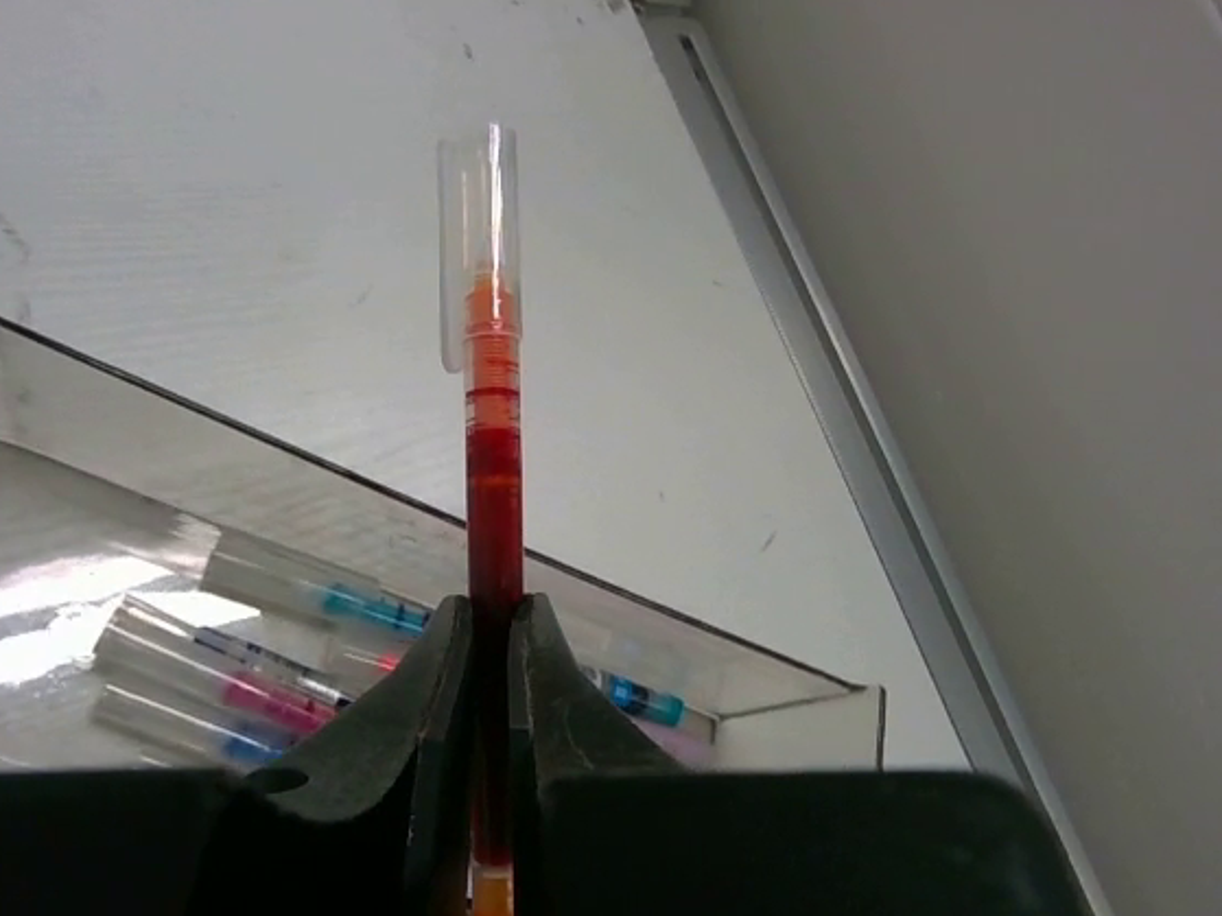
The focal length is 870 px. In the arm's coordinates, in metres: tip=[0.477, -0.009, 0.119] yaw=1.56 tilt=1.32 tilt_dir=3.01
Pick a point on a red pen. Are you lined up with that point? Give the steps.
Red pen: pixel (479, 294)
Where the gripper would land if lowered vertically: (366, 705)
Gap right in the image ≈ -0.015 m (measured parallel to the ground, though from here the point appears right of the landing spot)
Gap up in the image ≈ 0.044 m
Image right, in the arm's axes = (cos(yaw), sin(yaw)) = (cos(1.56), sin(1.56)) = (0.011, 1.000)
Image up, in the arm's axes = (-sin(yaw), cos(yaw)) = (-1.000, 0.011)
Move = gap right * image right + gap up * image up = -0.015 * (0.011, 1.000) + 0.044 * (-1.000, 0.011) = (-0.044, -0.015) m
Target = tip + move = (0.477, -0.009) + (-0.044, -0.015) = (0.433, -0.024) m
Length of the move = sqrt((-0.044)^2 + (-0.015)^2) = 0.046 m
Lined up (within 0.02 m)? 0.046 >= 0.02, so no
